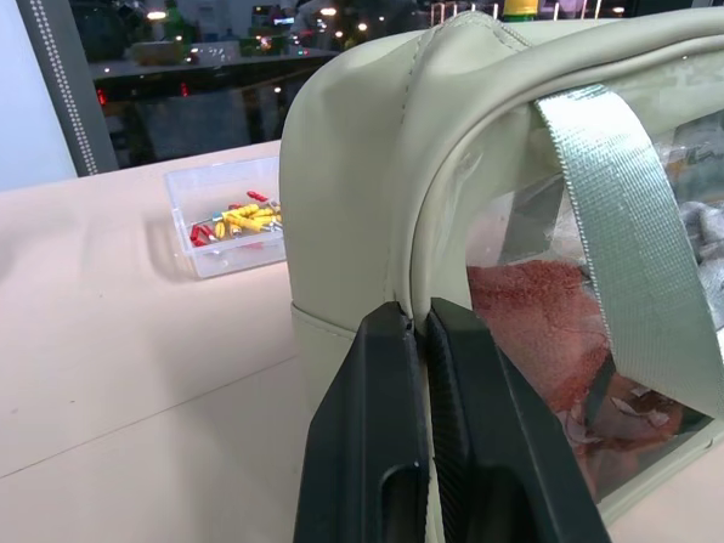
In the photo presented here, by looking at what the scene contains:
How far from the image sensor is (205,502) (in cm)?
18.2

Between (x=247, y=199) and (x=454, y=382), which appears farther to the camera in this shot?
(x=247, y=199)

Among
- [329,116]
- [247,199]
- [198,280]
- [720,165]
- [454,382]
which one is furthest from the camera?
[247,199]

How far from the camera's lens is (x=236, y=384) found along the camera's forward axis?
9.58 inches

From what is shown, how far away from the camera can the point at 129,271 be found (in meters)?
0.349

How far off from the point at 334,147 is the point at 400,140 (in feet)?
0.125

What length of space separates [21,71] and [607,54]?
74.7 cm

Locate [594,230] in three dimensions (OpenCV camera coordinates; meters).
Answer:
(0.051, -0.009, 0.104)

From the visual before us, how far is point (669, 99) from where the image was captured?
0.115 m

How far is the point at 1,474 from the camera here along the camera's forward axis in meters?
0.197

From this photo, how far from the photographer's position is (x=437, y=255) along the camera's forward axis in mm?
96

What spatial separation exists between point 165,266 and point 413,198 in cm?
30.3

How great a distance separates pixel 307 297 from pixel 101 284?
0.812ft

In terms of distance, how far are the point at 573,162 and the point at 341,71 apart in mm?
70

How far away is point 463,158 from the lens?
0.095 meters

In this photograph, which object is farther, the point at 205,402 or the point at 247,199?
the point at 247,199

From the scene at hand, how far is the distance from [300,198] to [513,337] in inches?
3.22

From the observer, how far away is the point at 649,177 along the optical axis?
10.1 cm

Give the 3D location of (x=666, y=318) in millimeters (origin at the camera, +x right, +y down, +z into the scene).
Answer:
(71, 11, 109)

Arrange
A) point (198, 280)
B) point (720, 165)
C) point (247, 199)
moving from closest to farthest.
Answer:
point (720, 165) → point (198, 280) → point (247, 199)

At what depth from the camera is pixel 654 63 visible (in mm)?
108

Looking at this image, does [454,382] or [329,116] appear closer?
[454,382]

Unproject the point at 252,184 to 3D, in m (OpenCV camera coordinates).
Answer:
(-0.106, -0.085, 0.463)
